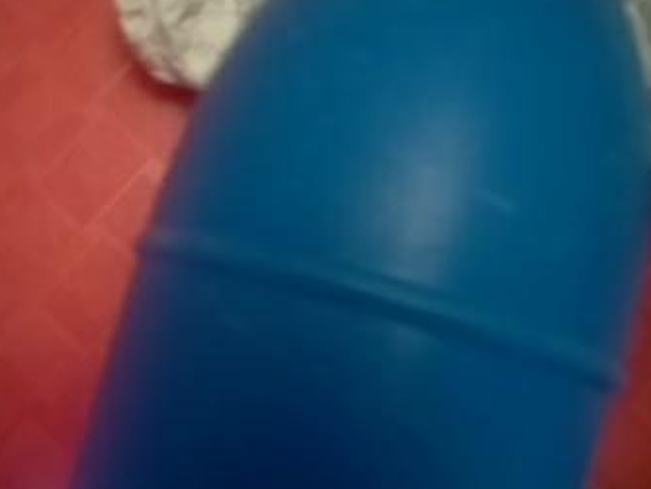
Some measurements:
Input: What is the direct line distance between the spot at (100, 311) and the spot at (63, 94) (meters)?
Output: Around 0.022 meters.
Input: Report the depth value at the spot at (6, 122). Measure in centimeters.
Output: Around 6.3 centimeters.
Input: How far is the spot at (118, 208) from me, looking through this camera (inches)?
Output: Around 2.5 inches.
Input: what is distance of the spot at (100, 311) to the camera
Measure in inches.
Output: Around 2.5 inches.
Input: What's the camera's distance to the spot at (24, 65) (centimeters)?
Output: Around 6.4 centimeters.
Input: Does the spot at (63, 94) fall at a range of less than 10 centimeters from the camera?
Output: Yes.
